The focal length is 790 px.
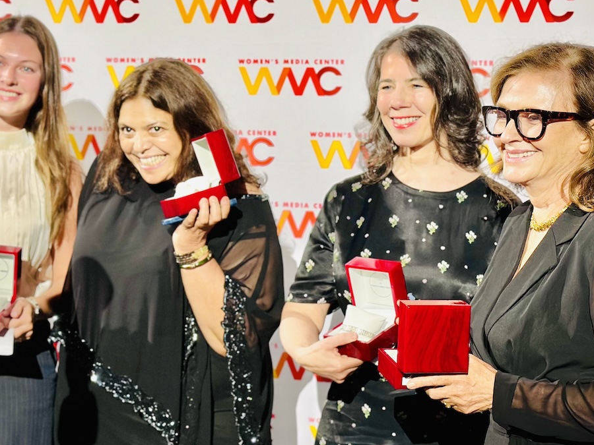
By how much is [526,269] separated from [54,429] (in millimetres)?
1748

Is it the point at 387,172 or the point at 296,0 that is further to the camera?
the point at 296,0

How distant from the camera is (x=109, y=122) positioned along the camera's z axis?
2.72m

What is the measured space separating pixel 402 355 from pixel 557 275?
402 millimetres

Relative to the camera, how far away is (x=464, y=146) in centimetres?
245

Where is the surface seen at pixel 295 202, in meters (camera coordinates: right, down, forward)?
(-0.01, -0.08, 3.12)

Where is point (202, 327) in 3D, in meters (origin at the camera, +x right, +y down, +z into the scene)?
(-0.31, 0.35, 2.58)

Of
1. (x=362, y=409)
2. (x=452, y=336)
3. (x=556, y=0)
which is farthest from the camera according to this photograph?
(x=556, y=0)

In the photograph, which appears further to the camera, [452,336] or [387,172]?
[387,172]

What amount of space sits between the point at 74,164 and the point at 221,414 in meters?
1.08

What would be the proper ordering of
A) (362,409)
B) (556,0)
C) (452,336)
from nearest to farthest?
(452,336)
(362,409)
(556,0)

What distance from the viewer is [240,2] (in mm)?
3068

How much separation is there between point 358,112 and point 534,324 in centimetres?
147

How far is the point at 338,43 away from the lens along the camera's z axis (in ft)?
9.92

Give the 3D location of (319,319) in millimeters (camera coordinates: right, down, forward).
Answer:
(72, 310, 2523)

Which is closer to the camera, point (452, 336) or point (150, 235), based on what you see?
point (452, 336)

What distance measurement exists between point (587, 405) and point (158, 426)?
1.44 m

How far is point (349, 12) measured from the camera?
3002mm

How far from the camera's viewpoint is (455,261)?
7.75ft

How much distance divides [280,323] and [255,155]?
2.56 ft

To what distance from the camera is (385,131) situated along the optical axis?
2.55 meters

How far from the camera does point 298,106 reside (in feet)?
10.1

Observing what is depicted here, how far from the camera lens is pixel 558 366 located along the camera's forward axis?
1.74 meters
